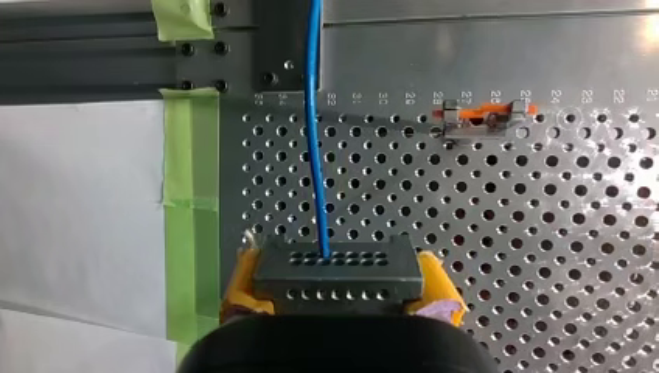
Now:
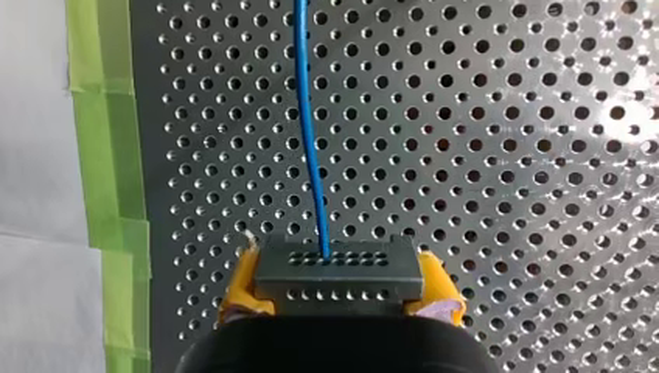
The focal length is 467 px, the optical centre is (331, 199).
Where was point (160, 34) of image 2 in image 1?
[244, 164]
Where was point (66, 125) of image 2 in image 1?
[156, 232]
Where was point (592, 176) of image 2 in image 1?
[621, 303]
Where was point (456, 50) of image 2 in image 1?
[498, 190]
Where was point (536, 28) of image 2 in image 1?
[568, 175]
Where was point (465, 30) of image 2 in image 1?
[506, 173]
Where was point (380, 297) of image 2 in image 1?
moved
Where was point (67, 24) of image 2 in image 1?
[165, 150]
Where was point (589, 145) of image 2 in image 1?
[617, 276]
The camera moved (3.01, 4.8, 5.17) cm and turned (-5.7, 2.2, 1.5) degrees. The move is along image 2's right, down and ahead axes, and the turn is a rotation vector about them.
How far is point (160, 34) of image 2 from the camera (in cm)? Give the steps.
Same point in image 1: (244, 164)
Lens distortion: small
With the camera's turn undone = (244, 164) rotated by (5.7, -2.2, -1.5) degrees = (223, 119)
Shift in y = 119 - 34 = 85 px
Pixels from centre = 119 - 199 = -80 px
Depth = (focal length * move down - pixels from centre * move ahead) / shift = (467 * 4.8 - (-80) * 5.17) / 85 = (2241.6 - (-413.6)) / 85 = 2655.2 / 85 = 31.2 cm
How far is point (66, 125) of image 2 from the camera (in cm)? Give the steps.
Same point in image 1: (156, 232)
Lens distortion: small
With the camera's turn undone = (156, 232) rotated by (5.7, -2.2, -1.5) degrees = (136, 190)
Shift in x = 136 - 66 = 70 px
Pixels from centre = 136 - 331 = -195 px
Depth = (focal length * move right - pixels from centre * move ahead) / shift = (467 * 3.01 - (-195) * 5.17) / 70 = (1405.67 - (-1008.15)) / 70 = 2413.82 / 70 = 34.5 cm
